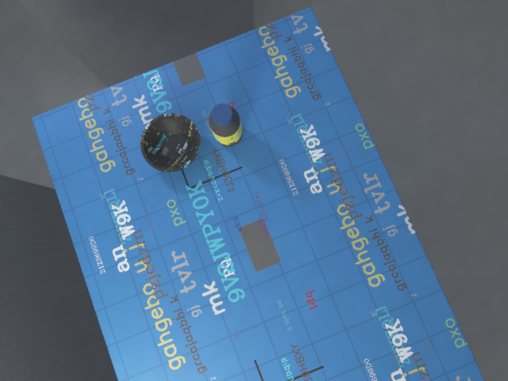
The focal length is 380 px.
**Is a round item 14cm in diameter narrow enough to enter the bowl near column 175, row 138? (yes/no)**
no

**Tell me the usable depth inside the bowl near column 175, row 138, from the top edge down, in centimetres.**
3cm

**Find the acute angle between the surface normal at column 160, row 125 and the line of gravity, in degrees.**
52 deg

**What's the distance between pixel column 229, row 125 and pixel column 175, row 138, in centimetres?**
13cm

